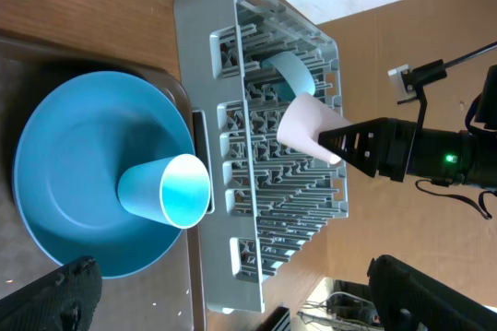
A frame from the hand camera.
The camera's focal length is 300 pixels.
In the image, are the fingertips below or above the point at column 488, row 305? Above.
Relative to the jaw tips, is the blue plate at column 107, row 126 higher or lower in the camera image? Higher.
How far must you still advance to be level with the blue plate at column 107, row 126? 9.7 inches.
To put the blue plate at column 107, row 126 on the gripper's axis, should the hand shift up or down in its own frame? Down.
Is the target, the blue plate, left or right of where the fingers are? Left.
